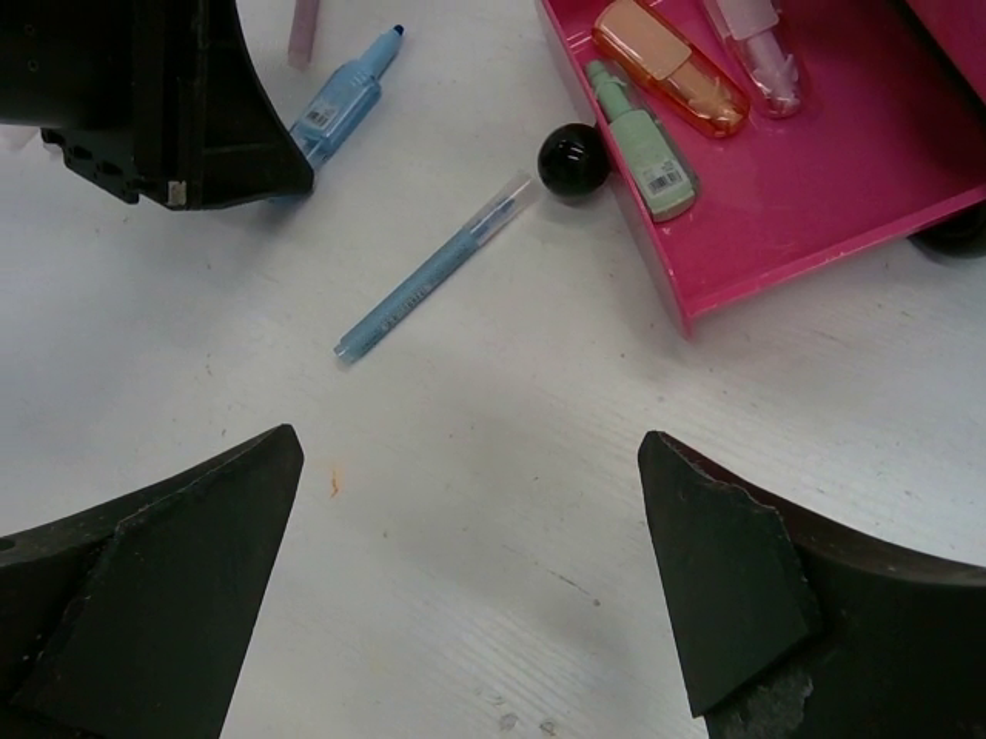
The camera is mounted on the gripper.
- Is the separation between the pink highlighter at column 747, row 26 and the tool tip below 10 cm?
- No.
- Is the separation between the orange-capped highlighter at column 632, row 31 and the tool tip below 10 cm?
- No.
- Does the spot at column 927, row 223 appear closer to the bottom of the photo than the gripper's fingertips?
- No.
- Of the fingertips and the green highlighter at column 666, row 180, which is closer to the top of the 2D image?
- The green highlighter at column 666, row 180.
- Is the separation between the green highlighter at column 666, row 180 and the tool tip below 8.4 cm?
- No.
